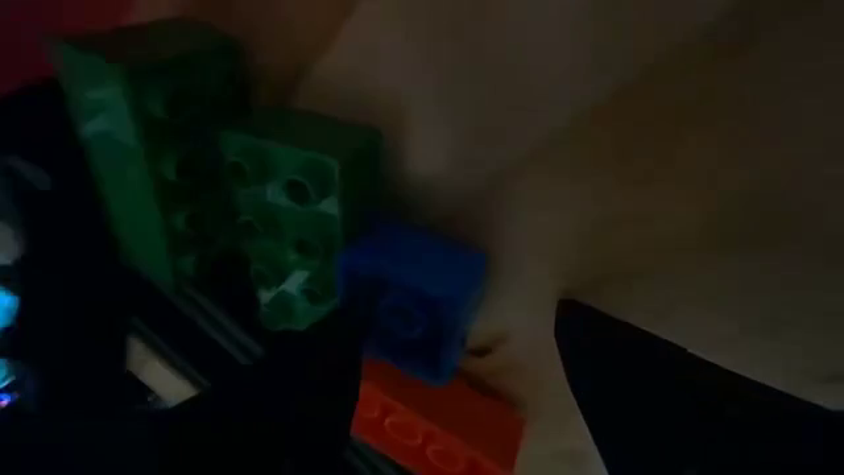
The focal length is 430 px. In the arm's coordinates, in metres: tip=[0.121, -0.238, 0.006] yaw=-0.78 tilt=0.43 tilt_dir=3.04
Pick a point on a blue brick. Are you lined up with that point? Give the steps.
Blue brick: at (412, 302)
Going straight down, the gripper lands at: (464, 315)
Gap right in the picture ~ -0.011 m
Gap up in the picture ~ 0.009 m
Picture right, in the arm's axes = (cos(yaw), sin(yaw)) = (cos(-0.78), sin(-0.78)) = (0.711, -0.703)
Picture up, in the arm's axes = (-sin(yaw), cos(yaw)) = (0.703, 0.711)
Move = gap right * picture right + gap up * picture up = -0.011 * (0.711, -0.703) + 0.009 * (0.703, 0.711) = (-0.001, 0.014) m
Goal = tip + move = (0.121, -0.238) + (-0.001, 0.014) = (0.120, -0.224) m
Length of the move = sqrt((-0.001)**2 + 0.014**2) = 0.014 m
Lined up (within 0.02 m)? 0.014 < 0.02, so yes
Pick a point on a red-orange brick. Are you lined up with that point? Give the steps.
Red-orange brick: at (435, 421)
Going straight down, the gripper lands at: (464, 315)
Gap right in the picture ~ -0.004 m
Gap up in the picture ~ -0.038 m
Picture right, in the arm's axes = (cos(yaw), sin(yaw)) = (cos(-0.78), sin(-0.78)) = (0.711, -0.703)
Picture up, in the arm's axes = (-sin(yaw), cos(yaw)) = (0.703, 0.711)
Move = gap right * picture right + gap up * picture up = -0.004 * (0.711, -0.703) + (-0.038) * (0.703, 0.711) = (-0.030, -0.024) m
Goal = tip + move = (0.121, -0.238) + (-0.030, -0.024) = (0.091, -0.262) m
Length of the move = sqrt((-0.030)**2 + (-0.024)**2) = 0.038 m
Lined up (within 0.02 m)? 0.038 >= 0.02, so no
